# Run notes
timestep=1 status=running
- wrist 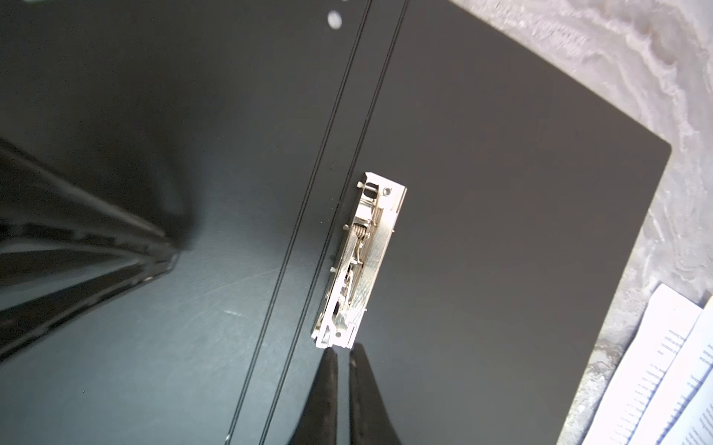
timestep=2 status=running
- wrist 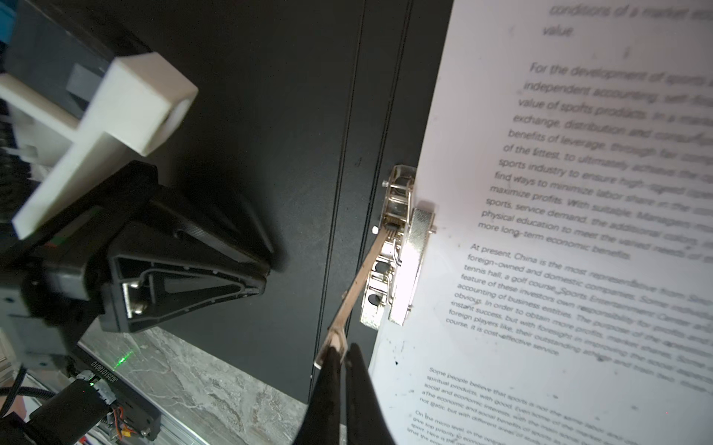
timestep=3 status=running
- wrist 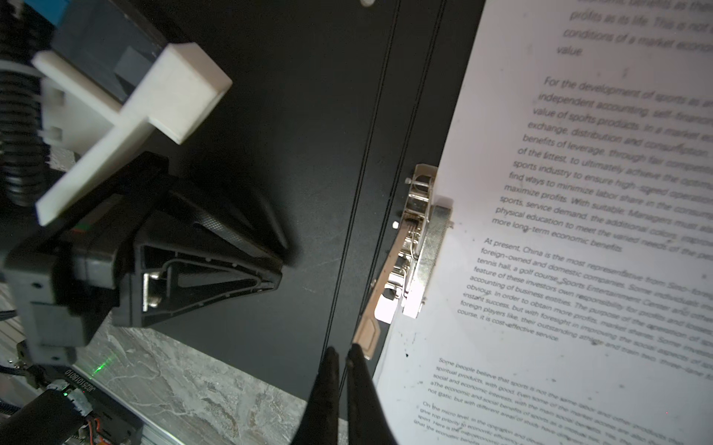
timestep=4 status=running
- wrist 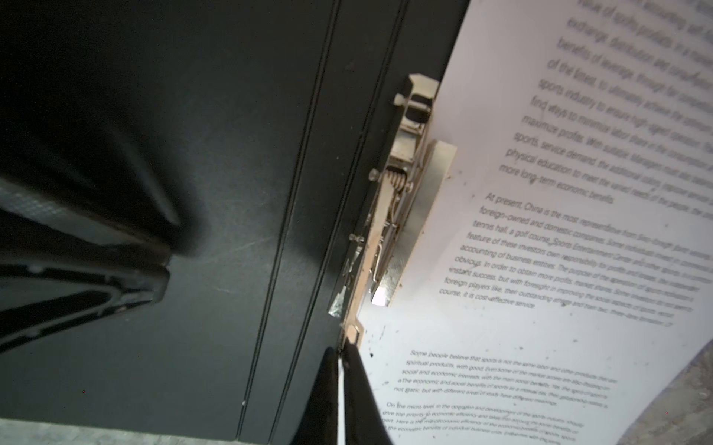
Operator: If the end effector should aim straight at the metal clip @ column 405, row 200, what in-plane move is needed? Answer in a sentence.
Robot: Lining up the fingers on the metal clip @ column 405, row 200 means moving them 0.027 meters right and 0.050 meters up.
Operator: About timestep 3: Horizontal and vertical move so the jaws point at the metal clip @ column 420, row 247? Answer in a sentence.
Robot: Depth aside, aligning with the metal clip @ column 420, row 247 needs a move of 0.048 meters right and 0.008 meters up.
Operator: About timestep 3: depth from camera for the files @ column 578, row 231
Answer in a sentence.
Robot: The distance between the lens and the files @ column 578, row 231 is 0.122 meters.
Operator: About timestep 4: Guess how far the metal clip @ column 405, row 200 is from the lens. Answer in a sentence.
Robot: The metal clip @ column 405, row 200 sits 0.097 meters from the camera.
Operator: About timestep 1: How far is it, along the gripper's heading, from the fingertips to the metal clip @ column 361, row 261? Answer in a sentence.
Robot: The axial distance from the jaws to the metal clip @ column 361, row 261 is 0.062 meters.
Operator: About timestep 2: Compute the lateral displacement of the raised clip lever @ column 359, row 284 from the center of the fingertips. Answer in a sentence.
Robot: The side-to-side move that centers the gripper on the raised clip lever @ column 359, row 284 is 0.010 meters right.
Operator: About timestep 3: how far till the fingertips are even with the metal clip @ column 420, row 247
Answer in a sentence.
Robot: Measured along the approach axis, the fingertips are short of the metal clip @ column 420, row 247 by 0.060 meters.
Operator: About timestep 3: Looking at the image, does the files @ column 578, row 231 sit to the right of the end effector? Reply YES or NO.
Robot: YES.
